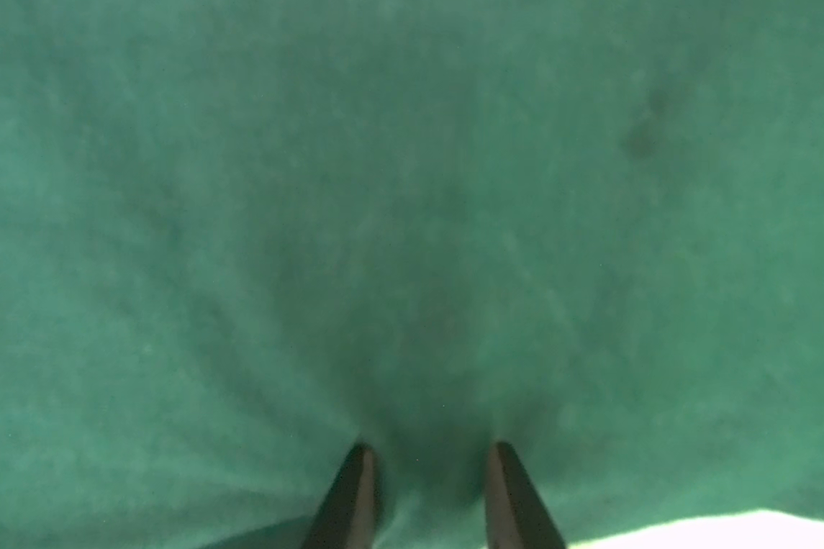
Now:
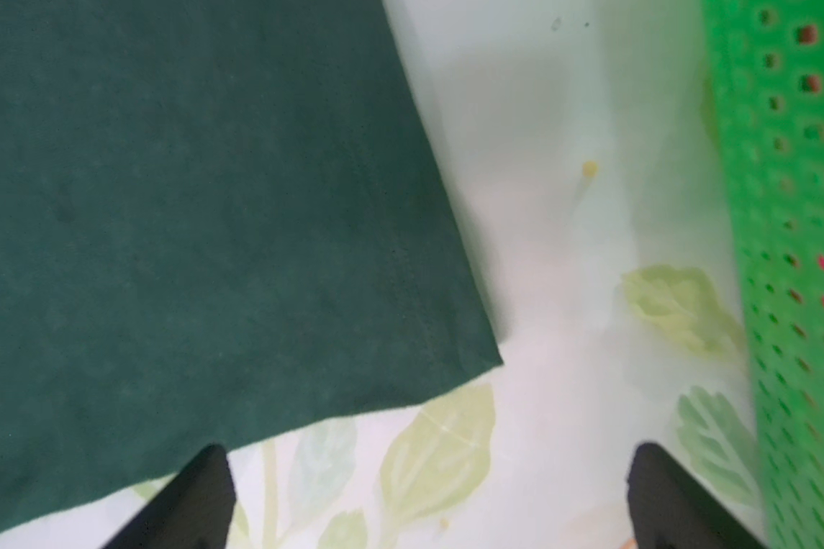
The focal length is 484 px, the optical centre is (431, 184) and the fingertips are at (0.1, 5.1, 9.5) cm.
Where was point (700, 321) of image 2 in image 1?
out of view
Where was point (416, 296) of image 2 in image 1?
out of view
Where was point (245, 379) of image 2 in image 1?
[723, 447]
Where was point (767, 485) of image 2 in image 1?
out of view
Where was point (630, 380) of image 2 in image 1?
out of view
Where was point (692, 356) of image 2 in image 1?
out of view
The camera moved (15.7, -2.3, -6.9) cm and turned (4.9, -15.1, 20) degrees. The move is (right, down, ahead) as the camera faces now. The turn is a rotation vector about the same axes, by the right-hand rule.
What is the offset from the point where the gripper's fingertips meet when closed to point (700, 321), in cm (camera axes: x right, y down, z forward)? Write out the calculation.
In image 1: out of view, so can't triangulate
Estimated depth ~ 14.4 cm
Right of the camera ~ 8.0 cm
Down from the camera ~ 3.8 cm
Offset = (right, down, depth) - fingertips = (8.0, 3.8, 14.4) - (0.1, 5.1, 9.5) = (7.9, -1.3, 4.9) cm
Is that point where the fingertips would close? no
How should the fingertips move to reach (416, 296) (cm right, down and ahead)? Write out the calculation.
In image 1: out of view, so can't triangulate
Estimated depth ~ 14.3 cm
Right of the camera ~ -0.4 cm
Down from the camera ~ 3.1 cm
Offset = (right, down, depth) - fingertips = (-0.4, 3.1, 14.3) - (0.1, 5.1, 9.5) = (-0.5, -2.0, 4.8) cm
Is that point where the fingertips would close? no
